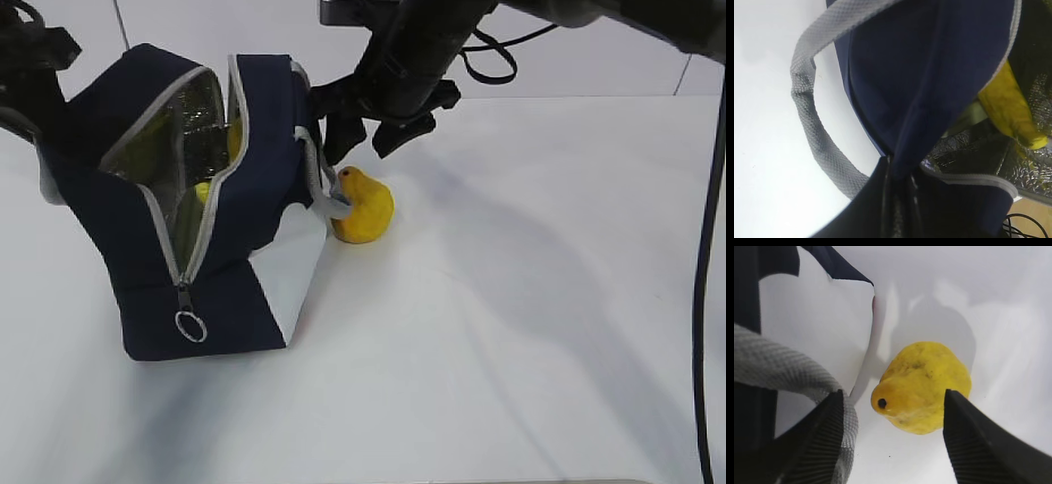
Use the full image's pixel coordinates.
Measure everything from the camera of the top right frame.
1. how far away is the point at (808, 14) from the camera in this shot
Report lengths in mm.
Approx. 276 millimeters.
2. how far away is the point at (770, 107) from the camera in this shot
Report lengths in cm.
Approx. 28.1 centimeters.
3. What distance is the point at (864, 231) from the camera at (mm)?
Approx. 63 millimeters.
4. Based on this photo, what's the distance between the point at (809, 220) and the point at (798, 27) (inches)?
Approx. 9.3 inches.
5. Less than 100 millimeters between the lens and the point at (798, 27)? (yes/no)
No.
